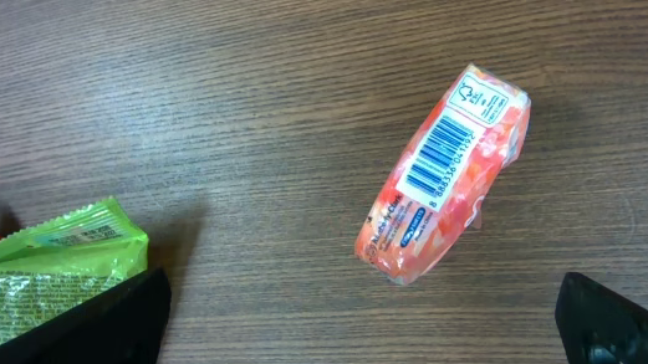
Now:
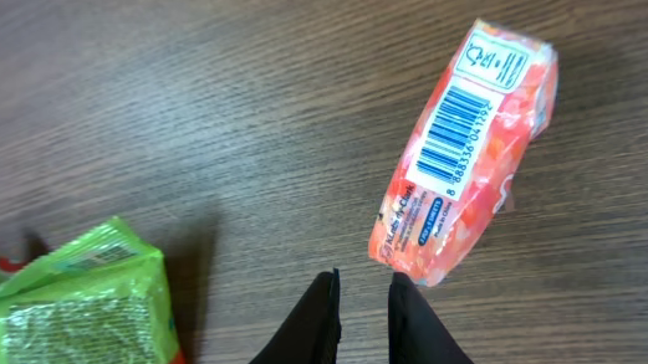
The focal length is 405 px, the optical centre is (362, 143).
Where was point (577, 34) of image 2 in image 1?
[546, 87]
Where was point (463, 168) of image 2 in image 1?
[445, 185]
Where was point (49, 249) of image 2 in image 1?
[22, 224]
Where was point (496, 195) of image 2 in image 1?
[469, 211]
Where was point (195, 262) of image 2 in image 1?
[175, 251]
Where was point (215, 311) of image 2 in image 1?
[188, 300]
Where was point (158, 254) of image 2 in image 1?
[144, 237]
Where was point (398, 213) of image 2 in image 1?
[386, 217]
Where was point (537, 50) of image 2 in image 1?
[516, 95]
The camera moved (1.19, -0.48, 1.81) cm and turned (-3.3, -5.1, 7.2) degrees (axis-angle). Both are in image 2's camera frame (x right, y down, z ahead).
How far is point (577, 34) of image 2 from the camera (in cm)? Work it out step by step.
Match in image 1: (546, 87)
Lens distortion: small
With the camera's turn undone = (546, 87) rotated by (3.3, 5.1, -7.2) degrees = (583, 34)
Parallax in x = 583 − 577 = 6 px, too small to triangulate
Estimated depth ≈ 14.8 cm
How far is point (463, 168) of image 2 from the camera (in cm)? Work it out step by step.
Match in image 1: (445, 185)
Lens distortion: small
With the camera's turn undone = (445, 185) rotated by (3.3, 5.1, -7.2) degrees = (486, 149)
Parallax in x = 486 − 463 = 23 px
Pixels from centre = 486 − 362 = 124 px
Depth = (focal length × move right − pixels from centre × move ahead) ÷ parallax = (405 × 1.19 − 124 × 1.81) ÷ 23 = (481.95 − 224.44) ÷ 23 = 257.51 ÷ 23 = 11.2 cm
